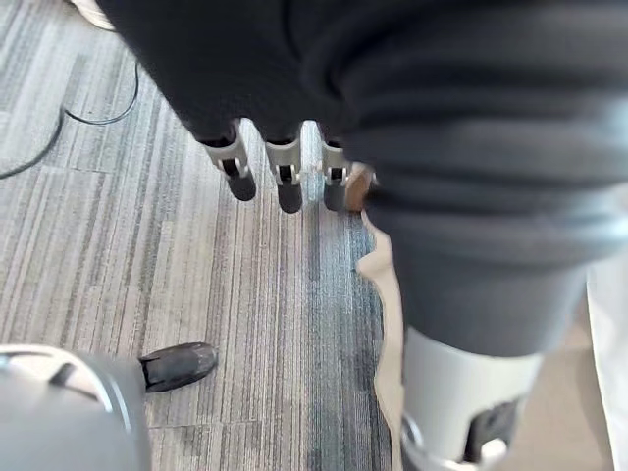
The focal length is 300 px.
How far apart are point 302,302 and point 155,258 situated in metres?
0.285

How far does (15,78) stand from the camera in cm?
57.0

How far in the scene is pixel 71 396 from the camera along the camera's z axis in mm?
180

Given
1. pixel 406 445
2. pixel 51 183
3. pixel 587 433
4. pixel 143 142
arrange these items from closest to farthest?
1. pixel 406 445
2. pixel 587 433
3. pixel 51 183
4. pixel 143 142

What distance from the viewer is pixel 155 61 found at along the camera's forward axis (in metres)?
0.064

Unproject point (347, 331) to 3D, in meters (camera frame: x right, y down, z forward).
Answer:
(0.050, 0.173, 0.598)

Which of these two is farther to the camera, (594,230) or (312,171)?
(312,171)

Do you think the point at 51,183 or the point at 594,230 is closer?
the point at 594,230

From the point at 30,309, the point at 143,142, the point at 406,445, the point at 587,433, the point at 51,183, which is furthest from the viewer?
the point at 143,142

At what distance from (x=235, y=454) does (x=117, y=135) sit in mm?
632

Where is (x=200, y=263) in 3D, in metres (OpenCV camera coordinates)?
(-0.232, 0.034, 0.562)

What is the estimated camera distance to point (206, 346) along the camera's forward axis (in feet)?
1.697

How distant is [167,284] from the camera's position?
0.537 metres

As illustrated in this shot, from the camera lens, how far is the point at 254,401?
1.698ft

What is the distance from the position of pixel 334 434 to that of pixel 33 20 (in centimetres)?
104.8

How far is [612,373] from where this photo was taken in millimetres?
175

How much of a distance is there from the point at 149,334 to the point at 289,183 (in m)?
0.473

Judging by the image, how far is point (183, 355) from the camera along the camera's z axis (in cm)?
47.7

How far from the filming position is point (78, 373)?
19.0 centimetres

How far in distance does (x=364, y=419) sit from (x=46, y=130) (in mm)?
810

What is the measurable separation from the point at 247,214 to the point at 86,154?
1.045 feet

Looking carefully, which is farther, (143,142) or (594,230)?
(143,142)

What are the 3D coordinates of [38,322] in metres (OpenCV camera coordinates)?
(-0.454, 0.123, 0.471)
